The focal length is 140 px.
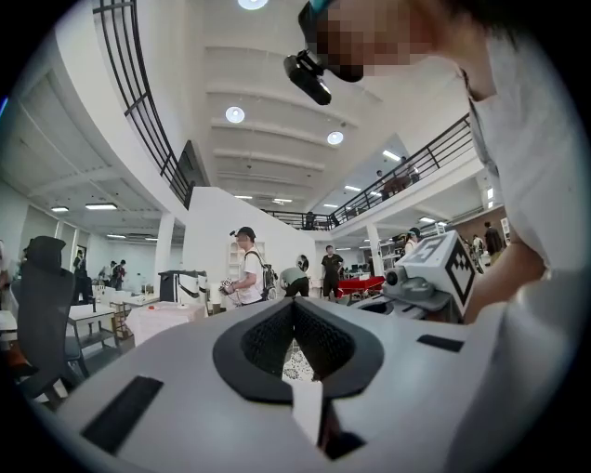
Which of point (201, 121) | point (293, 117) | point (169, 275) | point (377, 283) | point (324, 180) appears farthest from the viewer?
point (324, 180)

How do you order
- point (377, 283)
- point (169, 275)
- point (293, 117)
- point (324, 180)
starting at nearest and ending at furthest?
point (169, 275), point (377, 283), point (293, 117), point (324, 180)

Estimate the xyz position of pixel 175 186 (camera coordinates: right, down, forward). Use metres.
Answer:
(-3.193, -1.326, 2.914)

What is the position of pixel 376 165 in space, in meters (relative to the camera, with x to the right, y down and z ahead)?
(3.895, -3.364, 5.743)

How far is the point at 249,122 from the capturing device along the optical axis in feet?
13.06

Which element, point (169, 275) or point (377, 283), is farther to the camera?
point (377, 283)

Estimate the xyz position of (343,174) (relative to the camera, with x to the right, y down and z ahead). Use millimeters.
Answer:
(2264, -2937, 6108)

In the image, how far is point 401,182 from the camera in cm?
370.2

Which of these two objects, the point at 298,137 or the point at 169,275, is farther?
the point at 298,137

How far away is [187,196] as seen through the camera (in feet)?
11.32

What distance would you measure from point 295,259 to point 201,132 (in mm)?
5108

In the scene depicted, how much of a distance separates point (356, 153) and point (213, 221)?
5992 mm

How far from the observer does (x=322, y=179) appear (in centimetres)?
733.2

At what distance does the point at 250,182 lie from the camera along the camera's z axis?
7.04 metres

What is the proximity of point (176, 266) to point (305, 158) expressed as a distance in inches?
278.85

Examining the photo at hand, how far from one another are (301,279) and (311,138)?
5217 mm

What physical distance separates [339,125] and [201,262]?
6.51 m

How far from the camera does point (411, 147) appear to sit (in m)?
3.07

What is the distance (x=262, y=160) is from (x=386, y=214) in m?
5.36

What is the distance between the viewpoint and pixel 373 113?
376.1 centimetres

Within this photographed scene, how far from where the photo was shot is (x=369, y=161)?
541.7 cm

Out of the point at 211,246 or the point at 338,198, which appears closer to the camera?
the point at 211,246

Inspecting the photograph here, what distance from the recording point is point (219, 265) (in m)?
3.22
